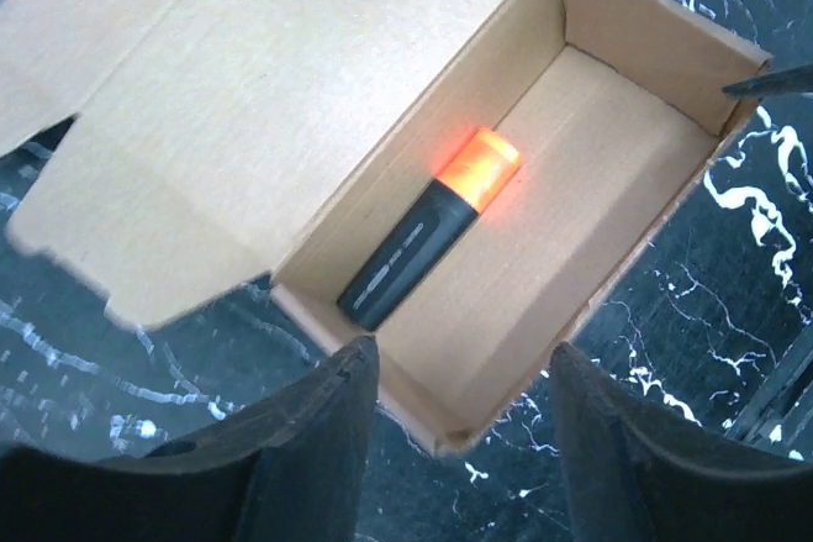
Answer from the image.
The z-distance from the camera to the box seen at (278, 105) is 20.1 centimetres.
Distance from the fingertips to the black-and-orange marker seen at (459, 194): 10.4 centimetres.
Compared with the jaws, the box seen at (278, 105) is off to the left.
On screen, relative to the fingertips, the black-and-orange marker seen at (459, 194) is higher.
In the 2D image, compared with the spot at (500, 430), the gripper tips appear higher.
